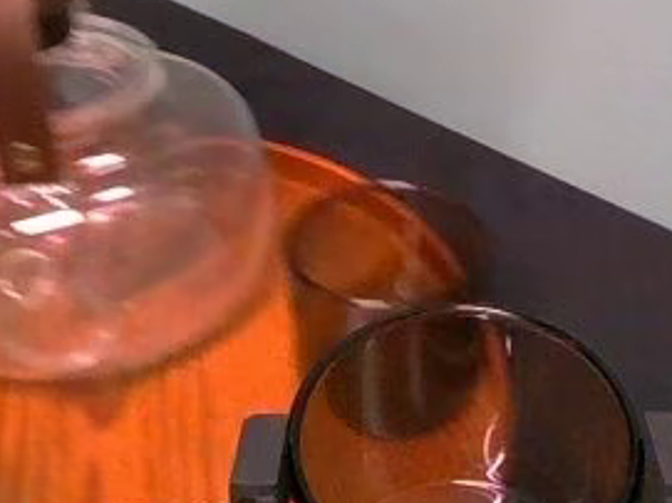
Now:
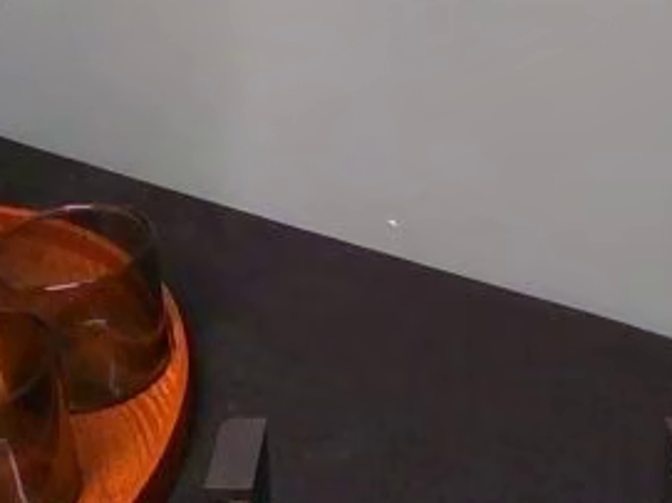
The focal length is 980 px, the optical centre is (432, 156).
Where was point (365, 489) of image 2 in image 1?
out of view
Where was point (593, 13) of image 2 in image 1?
out of view
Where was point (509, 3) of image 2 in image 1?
out of view
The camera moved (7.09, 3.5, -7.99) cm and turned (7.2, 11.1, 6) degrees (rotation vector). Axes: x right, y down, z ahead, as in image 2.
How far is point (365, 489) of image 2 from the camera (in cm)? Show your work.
Same point in image 1: out of view, so can't triangulate
Depth by eye: about 34.7 cm
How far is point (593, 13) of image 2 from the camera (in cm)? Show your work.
Same point in image 1: out of view, so can't triangulate
Depth by eye: about 41.2 cm
